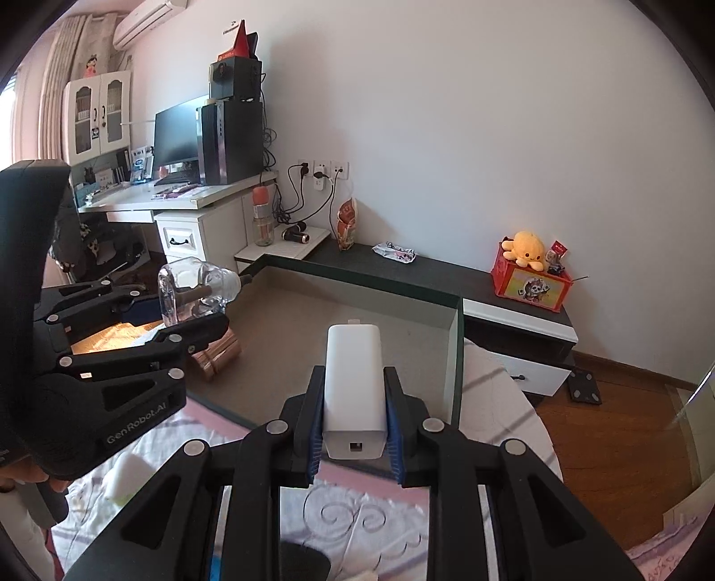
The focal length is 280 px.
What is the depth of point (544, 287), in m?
0.924
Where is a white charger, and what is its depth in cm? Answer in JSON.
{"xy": [353, 410], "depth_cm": 9.1}
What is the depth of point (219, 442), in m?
0.212
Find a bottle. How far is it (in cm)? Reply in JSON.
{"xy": [264, 234], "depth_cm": 113.4}
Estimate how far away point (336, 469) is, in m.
0.170
